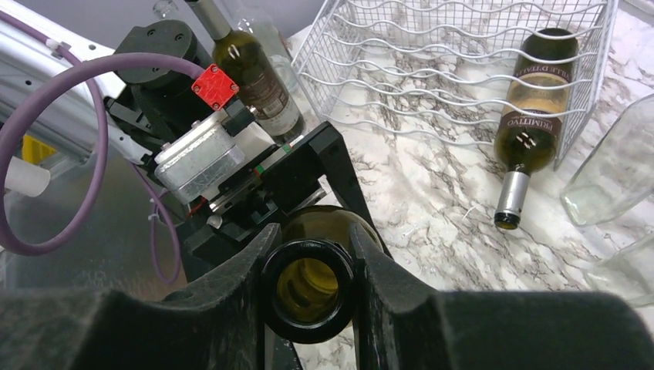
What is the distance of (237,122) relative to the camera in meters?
0.178

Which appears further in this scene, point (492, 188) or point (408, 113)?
point (408, 113)

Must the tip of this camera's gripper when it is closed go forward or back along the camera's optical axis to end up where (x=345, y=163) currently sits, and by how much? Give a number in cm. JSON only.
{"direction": "forward", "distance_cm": 9.2}

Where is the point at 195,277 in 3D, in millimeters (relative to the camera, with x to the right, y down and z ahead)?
(-34, 23, 86)

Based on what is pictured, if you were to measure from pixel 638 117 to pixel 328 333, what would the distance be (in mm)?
327

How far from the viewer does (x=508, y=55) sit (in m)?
0.558

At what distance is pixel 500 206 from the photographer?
0.408 meters

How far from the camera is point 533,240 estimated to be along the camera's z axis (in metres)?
0.426

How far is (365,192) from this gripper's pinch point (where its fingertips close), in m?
0.379

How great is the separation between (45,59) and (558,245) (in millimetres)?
581

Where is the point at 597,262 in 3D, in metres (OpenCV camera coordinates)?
(0.322, 0.090, 0.396)

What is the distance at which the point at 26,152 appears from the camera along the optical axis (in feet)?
2.521

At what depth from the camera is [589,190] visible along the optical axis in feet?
1.267

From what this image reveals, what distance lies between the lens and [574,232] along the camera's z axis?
0.417 meters

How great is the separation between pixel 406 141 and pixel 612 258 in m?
0.303

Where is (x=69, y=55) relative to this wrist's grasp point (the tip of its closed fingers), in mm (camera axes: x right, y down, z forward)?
(-222, -135, 141)

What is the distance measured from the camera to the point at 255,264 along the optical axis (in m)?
0.108

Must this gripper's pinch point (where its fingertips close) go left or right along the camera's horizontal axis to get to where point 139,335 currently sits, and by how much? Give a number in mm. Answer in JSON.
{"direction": "left", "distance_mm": 21}

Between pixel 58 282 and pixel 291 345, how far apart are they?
19.30 inches

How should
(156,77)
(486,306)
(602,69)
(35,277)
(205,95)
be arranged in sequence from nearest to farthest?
(486,306), (205,95), (156,77), (602,69), (35,277)

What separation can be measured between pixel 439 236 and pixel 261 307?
0.396m

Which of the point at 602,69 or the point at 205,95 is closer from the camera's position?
the point at 205,95

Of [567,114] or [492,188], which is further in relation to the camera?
[492,188]

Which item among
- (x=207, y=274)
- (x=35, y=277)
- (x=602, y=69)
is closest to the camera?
(x=207, y=274)

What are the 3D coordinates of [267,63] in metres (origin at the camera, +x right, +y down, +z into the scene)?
(-0.088, -0.176, 0.475)

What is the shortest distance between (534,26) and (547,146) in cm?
28.7

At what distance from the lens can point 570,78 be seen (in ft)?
1.430
